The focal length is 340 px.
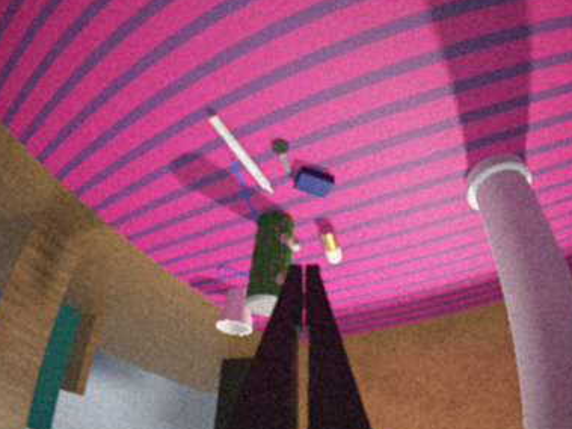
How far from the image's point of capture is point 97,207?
48.7 cm

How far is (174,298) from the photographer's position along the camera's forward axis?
239.5 centimetres

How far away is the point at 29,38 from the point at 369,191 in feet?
1.512

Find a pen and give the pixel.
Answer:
(240, 151)

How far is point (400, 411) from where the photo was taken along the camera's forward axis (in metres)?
0.666

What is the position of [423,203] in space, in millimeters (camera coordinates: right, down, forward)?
(182, -15, 420)

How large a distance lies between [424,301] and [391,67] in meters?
0.512

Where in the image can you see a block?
[314,182]

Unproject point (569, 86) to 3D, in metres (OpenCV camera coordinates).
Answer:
(0.309, -0.143, 0.255)

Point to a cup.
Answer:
(234,313)

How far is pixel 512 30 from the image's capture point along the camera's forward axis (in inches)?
9.07

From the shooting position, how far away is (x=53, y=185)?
1540 mm

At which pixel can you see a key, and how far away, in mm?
[281, 151], 374 mm

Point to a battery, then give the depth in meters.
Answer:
[331,242], 0.466 meters

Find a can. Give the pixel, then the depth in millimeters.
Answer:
[269, 260], 397 millimeters

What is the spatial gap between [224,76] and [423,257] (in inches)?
16.15

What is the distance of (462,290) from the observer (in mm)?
598

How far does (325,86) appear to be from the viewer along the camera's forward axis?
0.310 meters

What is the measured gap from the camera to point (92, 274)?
2275 millimetres

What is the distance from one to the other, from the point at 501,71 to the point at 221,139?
0.312m
